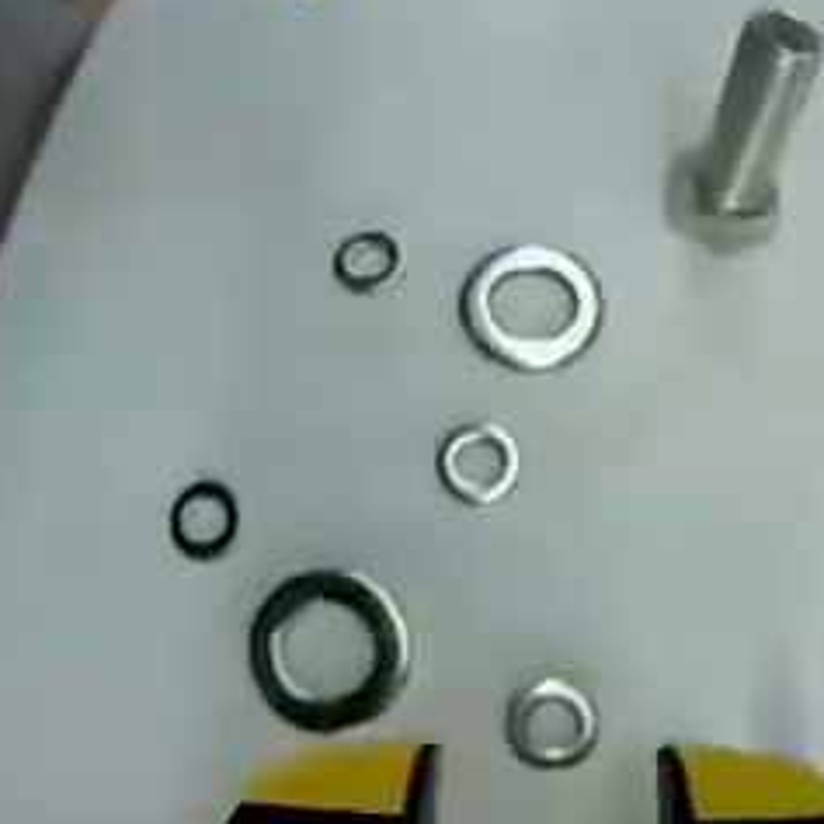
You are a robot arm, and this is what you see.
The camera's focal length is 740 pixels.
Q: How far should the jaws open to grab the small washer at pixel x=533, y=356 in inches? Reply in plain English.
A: I'd put it at 1.3 inches.
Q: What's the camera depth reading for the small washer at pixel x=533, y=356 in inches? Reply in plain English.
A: The small washer at pixel x=533, y=356 sits about 7.0 inches away.
